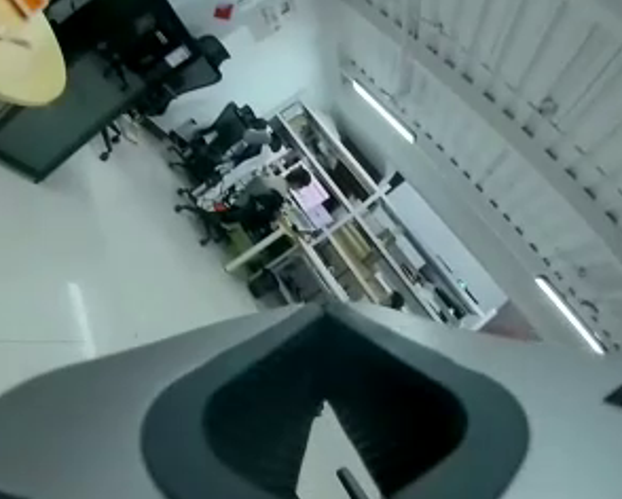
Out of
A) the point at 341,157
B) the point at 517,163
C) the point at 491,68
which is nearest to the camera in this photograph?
the point at 491,68

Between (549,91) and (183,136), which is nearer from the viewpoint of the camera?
(549,91)

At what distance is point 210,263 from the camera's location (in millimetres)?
4311

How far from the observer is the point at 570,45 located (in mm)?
1939

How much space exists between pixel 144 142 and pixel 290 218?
8.146 ft

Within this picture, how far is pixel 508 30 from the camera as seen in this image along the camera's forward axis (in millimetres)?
2390

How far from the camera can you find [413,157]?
6.17 m

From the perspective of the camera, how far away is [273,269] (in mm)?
5268

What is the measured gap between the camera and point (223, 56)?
307.6 centimetres

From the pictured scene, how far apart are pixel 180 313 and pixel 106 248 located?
93.0 cm

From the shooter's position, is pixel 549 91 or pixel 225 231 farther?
pixel 225 231

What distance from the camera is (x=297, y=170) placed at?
4.23 metres

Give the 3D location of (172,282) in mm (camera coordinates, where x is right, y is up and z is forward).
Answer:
(-1390, -377, 3241)

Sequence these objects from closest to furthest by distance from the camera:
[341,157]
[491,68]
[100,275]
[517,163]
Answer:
[100,275]
[491,68]
[517,163]
[341,157]

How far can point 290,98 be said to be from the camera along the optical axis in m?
5.98

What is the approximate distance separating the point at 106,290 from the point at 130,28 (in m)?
1.86

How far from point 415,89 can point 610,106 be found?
348.7 cm

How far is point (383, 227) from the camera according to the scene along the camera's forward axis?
6.25 m

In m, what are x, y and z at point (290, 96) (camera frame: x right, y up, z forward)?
(-0.442, 3.066, 5.944)

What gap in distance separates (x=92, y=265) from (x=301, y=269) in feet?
12.60

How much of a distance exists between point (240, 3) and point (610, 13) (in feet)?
12.47

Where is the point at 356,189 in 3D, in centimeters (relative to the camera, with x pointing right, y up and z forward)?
(91.3, 118.1, 631.5)
